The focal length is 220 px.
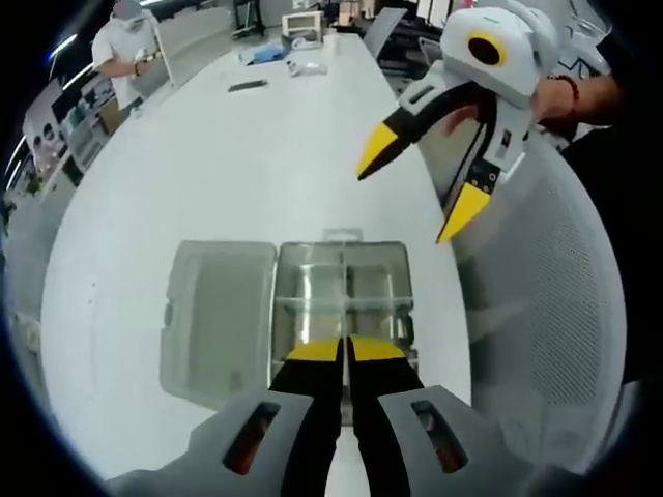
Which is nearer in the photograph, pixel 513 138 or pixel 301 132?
pixel 513 138

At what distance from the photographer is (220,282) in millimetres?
192

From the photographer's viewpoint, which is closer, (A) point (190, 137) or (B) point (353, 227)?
(B) point (353, 227)

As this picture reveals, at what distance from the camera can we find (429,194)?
11.44 inches

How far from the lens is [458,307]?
0.711 ft

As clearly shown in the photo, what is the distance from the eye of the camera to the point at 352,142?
1.106 feet

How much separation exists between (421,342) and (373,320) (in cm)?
5.7

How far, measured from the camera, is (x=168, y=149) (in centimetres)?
35.0

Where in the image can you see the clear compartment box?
(342,300)

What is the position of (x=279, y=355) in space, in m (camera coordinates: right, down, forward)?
(-0.053, 0.099, 0.166)

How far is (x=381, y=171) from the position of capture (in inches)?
12.09

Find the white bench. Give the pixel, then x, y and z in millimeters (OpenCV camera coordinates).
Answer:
(259,155), at (-132, -137, 320)

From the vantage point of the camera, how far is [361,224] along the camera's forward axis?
0.263 m

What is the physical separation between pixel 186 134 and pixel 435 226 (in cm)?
54.1

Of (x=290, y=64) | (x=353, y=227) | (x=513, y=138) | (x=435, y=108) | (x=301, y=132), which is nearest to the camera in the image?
(x=513, y=138)

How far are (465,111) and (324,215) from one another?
0.203 meters

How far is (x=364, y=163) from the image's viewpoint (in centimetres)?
17.1

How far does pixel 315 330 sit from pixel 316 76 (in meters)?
0.626

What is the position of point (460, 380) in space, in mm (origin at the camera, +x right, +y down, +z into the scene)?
(130, 152, 177)
